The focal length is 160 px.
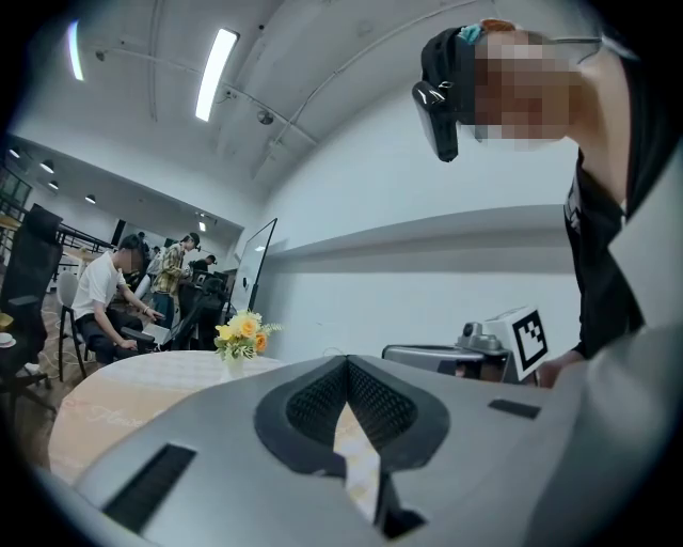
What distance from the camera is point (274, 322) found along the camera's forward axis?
1340 millimetres

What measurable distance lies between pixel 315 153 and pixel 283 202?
0.642 m

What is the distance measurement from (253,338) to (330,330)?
598 millimetres

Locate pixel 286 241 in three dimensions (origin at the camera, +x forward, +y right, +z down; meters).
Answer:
(1.257, -0.455, -0.241)

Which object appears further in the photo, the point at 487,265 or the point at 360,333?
the point at 360,333

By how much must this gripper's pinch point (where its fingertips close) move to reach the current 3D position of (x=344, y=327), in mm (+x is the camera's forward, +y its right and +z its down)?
(691, 0, 234)

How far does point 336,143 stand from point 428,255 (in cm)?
127.7

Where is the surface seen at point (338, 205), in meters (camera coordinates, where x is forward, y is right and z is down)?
(0.874, -0.022, -0.374)

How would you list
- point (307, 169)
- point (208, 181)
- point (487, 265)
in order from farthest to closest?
point (208, 181) → point (307, 169) → point (487, 265)

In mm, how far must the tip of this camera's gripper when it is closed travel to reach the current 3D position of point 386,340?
594

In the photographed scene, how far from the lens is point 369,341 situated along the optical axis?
681 millimetres

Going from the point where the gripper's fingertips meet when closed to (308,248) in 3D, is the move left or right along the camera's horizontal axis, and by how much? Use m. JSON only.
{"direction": "left", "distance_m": 0.233}

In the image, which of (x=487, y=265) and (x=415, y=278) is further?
(x=415, y=278)

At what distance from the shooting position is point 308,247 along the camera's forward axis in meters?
1.032

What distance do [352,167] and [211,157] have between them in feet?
8.132

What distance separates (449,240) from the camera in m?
0.549

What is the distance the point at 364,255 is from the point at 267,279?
1.325 m

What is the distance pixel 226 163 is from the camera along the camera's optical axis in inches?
75.84

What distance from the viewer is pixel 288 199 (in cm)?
156.8

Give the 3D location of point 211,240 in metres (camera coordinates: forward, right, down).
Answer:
(3.413, -3.328, -0.782)

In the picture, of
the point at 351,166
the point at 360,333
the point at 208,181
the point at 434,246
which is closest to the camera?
the point at 434,246

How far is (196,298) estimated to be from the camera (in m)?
1.081

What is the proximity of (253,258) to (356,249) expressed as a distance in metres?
1.020

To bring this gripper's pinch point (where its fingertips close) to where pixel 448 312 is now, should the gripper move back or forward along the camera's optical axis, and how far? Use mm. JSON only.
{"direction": "forward", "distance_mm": 384}

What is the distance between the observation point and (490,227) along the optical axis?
42.4 centimetres

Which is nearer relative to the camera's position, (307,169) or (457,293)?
(457,293)

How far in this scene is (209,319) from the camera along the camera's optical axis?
3.918 feet
